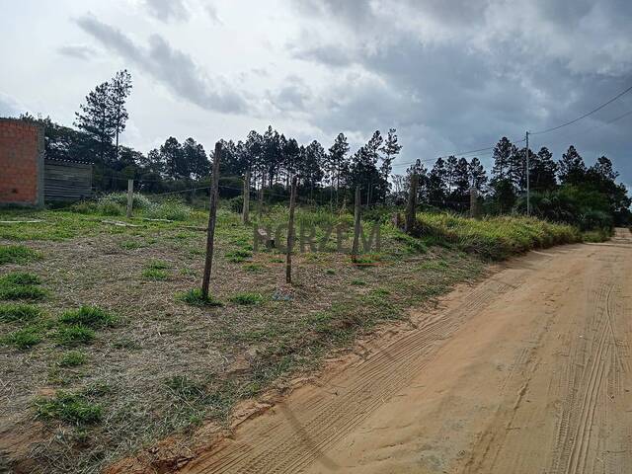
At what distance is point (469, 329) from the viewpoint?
525 cm

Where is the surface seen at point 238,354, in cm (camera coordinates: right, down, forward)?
(-76, 114, 388)

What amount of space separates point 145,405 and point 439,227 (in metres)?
11.4

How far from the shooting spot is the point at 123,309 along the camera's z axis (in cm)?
465

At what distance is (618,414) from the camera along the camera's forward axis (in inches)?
119

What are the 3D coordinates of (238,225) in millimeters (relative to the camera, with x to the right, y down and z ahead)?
(-2812, -412, 14398)

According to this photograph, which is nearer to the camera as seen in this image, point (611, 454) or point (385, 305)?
point (611, 454)

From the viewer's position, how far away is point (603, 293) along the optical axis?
6.99 m

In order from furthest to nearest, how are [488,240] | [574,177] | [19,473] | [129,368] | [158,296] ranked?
1. [574,177]
2. [488,240]
3. [158,296]
4. [129,368]
5. [19,473]

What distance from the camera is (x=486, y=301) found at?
6797 mm

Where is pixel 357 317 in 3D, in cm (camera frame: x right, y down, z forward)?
(56, 108, 531)

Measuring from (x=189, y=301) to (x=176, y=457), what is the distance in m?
2.79

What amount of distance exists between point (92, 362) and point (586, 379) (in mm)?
4378

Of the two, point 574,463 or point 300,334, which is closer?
point 574,463

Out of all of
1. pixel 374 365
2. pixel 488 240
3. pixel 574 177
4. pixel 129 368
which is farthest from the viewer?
pixel 574 177

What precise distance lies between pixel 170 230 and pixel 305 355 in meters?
8.54

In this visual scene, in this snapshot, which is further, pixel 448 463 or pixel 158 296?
pixel 158 296

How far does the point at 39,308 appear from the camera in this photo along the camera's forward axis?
434 centimetres

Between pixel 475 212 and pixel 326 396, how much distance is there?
15.8 metres

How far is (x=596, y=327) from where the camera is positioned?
511cm

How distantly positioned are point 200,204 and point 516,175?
125ft

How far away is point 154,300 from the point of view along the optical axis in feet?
16.5

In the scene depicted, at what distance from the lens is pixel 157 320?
4457 mm
